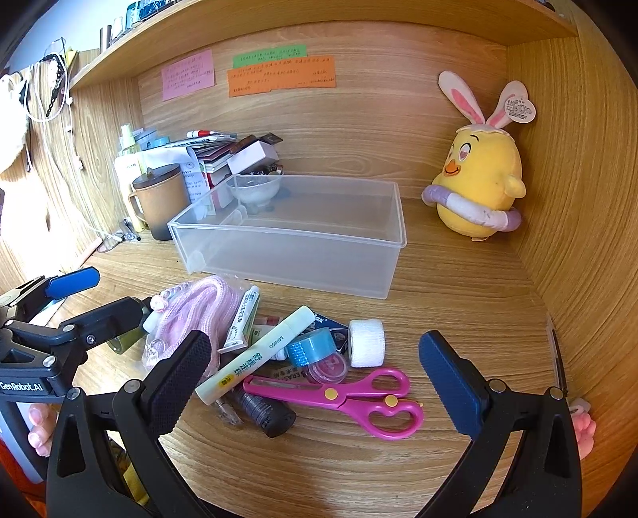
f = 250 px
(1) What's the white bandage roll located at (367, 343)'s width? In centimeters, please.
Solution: 2.7 cm
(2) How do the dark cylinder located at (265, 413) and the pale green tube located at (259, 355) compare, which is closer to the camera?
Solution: the dark cylinder
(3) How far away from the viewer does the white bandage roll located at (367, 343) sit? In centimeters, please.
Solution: 17.3 cm
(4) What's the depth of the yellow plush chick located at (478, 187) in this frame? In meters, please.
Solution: 0.260 m
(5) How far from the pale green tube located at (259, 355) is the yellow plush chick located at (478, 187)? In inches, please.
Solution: 12.5 in
